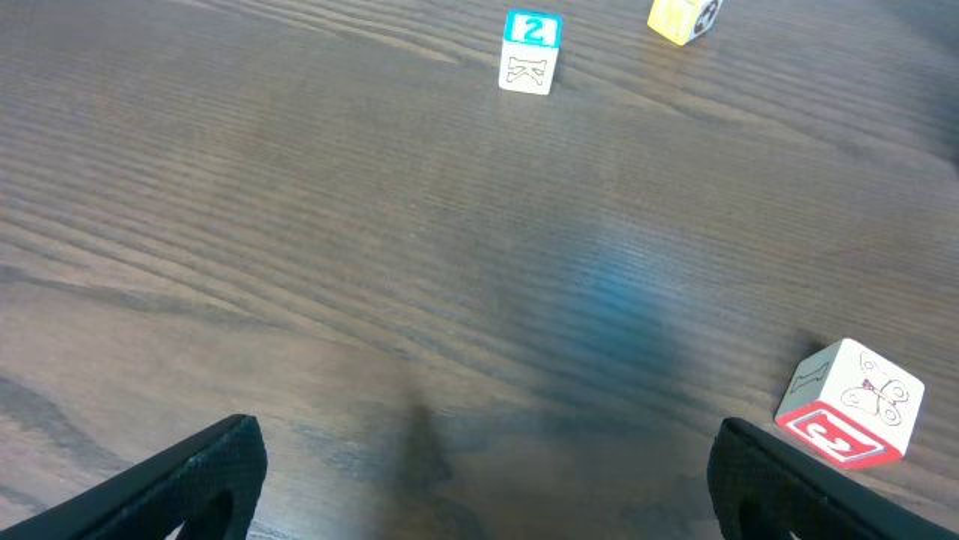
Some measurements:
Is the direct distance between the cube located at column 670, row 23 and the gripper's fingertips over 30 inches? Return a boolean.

False

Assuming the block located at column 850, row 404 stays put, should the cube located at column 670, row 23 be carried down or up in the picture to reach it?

down

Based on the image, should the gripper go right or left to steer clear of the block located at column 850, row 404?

left

